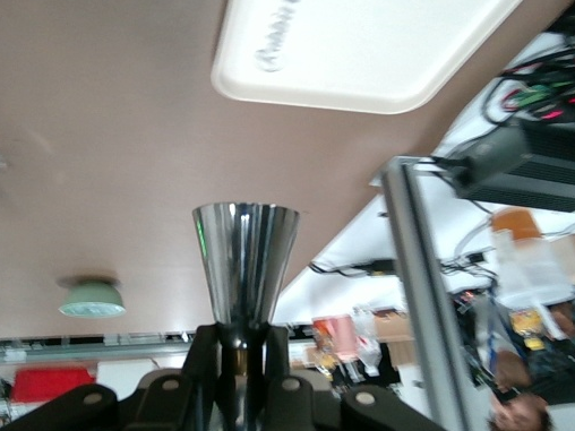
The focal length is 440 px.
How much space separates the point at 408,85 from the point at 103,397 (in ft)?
1.35

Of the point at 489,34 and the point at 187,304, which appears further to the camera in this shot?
the point at 187,304

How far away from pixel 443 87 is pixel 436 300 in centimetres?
23.5

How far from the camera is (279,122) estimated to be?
0.48m

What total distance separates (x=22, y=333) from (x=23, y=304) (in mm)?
387

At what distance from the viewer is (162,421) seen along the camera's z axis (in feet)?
0.32

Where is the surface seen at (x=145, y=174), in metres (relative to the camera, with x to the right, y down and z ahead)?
(-0.181, -0.052, 0.549)

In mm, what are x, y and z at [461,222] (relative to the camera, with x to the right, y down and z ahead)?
(333, 13, 857)

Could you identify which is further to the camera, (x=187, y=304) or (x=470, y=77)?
(x=187, y=304)

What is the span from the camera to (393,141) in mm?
541

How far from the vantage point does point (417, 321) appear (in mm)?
511

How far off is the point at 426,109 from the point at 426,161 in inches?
4.41

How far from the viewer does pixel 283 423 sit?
0.10 metres

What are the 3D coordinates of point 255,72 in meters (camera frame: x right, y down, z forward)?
(-0.030, -0.131, 0.399)

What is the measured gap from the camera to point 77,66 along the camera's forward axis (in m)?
0.37

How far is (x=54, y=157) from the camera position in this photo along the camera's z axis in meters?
0.49

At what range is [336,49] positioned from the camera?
38.2cm

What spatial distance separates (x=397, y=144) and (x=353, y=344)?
1.24m

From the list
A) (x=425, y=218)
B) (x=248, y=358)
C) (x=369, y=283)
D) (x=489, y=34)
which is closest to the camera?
(x=248, y=358)

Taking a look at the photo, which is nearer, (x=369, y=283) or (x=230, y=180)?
(x=230, y=180)

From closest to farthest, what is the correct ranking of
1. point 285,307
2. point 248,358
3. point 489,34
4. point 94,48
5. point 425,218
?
1. point 248,358
2. point 94,48
3. point 489,34
4. point 425,218
5. point 285,307

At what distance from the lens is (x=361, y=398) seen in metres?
0.11

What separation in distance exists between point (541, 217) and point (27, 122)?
867 millimetres
